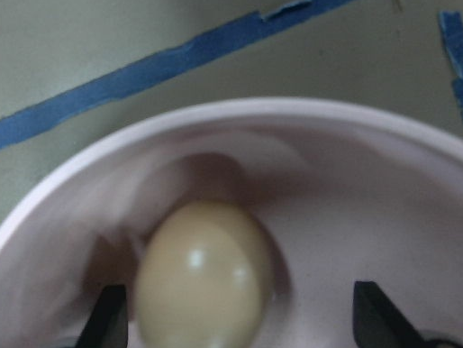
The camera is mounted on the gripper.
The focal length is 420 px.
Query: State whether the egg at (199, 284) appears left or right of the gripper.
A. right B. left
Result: B
